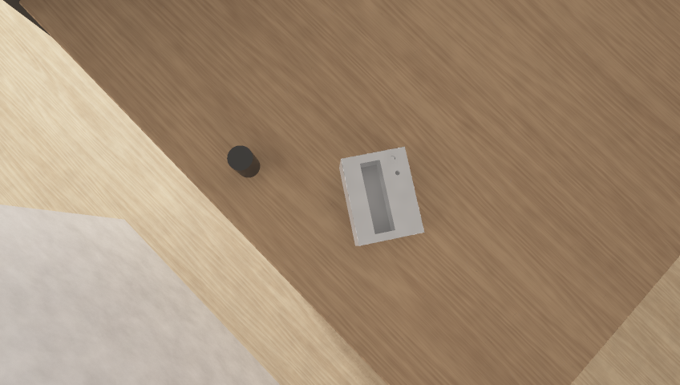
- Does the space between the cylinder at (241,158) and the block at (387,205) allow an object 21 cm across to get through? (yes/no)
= No.
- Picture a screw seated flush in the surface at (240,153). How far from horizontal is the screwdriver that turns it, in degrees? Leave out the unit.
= 90
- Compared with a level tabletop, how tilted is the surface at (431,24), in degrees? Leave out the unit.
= 0
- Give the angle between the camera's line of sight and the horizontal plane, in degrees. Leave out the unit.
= 82
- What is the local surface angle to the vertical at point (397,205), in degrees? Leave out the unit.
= 90
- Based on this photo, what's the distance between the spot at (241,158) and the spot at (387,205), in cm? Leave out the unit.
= 18
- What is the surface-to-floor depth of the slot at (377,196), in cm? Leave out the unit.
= 3
